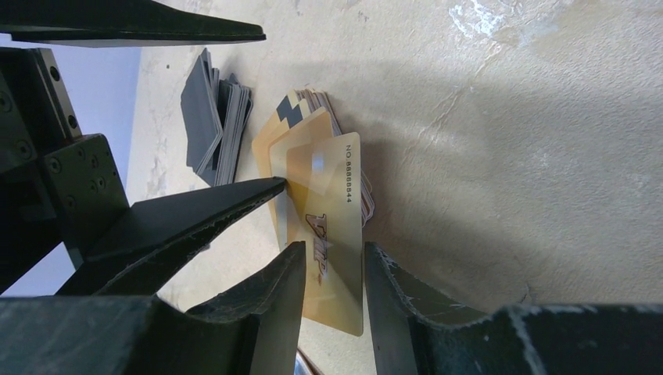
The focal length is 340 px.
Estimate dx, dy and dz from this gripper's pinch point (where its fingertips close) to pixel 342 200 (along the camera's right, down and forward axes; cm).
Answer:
(0.4, -2.3, 0.1)

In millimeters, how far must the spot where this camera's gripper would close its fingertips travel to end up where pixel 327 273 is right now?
14

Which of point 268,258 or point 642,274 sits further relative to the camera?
point 268,258

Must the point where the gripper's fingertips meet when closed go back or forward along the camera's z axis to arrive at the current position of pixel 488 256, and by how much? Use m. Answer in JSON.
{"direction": "back", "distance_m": 0.018}

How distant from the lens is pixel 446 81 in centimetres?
14.5

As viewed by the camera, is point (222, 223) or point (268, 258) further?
point (268, 258)

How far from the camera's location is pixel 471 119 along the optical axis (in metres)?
0.137

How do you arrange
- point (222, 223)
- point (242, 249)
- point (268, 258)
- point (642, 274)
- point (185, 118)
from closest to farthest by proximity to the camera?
point (642, 274) < point (222, 223) < point (268, 258) < point (242, 249) < point (185, 118)

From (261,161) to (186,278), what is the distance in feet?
0.782

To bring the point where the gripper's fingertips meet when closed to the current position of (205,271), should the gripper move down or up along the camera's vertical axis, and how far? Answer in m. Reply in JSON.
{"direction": "down", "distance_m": 0.053}

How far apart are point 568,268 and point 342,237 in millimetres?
83

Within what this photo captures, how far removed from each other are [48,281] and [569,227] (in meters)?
0.833

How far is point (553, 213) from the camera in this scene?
11.4cm

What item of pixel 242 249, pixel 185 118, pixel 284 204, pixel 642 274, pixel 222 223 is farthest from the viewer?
pixel 185 118

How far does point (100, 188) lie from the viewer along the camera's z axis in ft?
0.487

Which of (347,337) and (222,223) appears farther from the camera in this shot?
(347,337)

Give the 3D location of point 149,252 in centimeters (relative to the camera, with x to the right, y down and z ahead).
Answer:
(-7.0, 2.3, 12.6)

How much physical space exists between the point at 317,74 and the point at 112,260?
150 millimetres

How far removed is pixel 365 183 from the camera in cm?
17.7

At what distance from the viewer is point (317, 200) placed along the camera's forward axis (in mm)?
161

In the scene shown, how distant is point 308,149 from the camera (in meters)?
0.167

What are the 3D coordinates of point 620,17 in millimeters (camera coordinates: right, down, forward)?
(86, -53, 102)

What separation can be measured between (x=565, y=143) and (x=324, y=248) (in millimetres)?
103

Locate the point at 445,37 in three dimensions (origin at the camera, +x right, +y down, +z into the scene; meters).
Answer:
(0.047, -0.067, 0.146)

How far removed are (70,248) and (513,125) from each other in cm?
17.2

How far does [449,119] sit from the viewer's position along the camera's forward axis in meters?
0.144

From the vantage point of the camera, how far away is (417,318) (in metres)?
0.067
